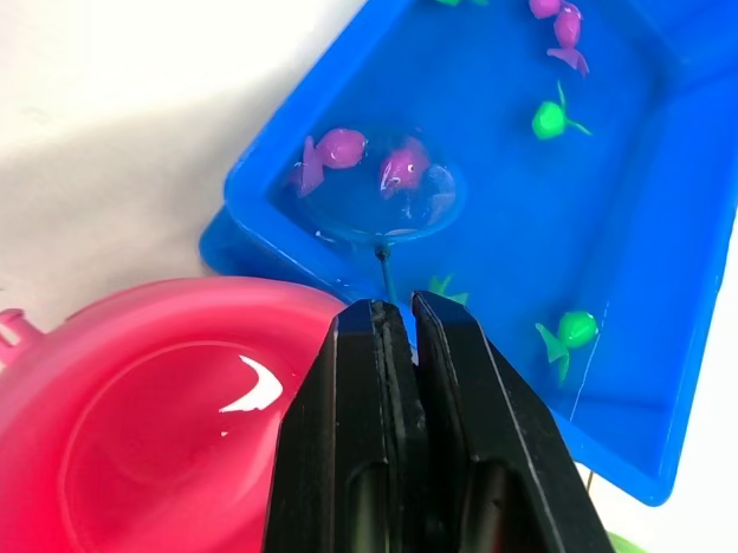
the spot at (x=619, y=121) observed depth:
28.0cm
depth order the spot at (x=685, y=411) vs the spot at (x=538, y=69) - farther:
the spot at (x=538, y=69)
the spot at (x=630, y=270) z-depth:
22.8cm
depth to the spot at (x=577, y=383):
21.6cm
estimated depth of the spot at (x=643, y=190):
25.2cm
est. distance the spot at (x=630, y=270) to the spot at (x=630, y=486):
10.5cm
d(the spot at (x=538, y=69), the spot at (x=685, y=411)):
18.9cm
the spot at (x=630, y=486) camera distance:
17.1cm
